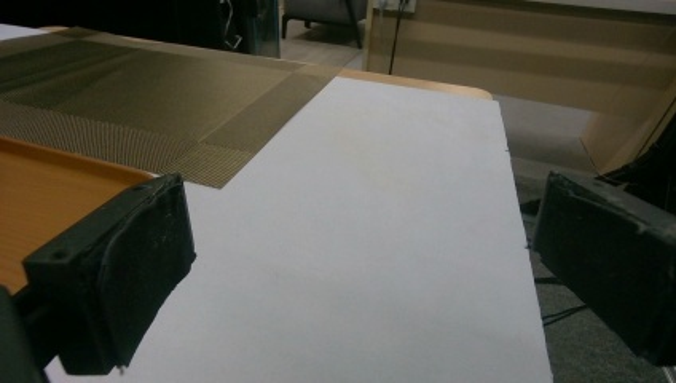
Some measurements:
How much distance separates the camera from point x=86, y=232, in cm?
6.1 centimeters
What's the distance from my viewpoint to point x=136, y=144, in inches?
11.0 inches
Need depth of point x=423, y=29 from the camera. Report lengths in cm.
138.5 centimeters
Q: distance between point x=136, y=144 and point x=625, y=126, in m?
1.882 meters
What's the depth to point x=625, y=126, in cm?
149.5 centimeters
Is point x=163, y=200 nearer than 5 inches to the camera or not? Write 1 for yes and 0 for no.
1
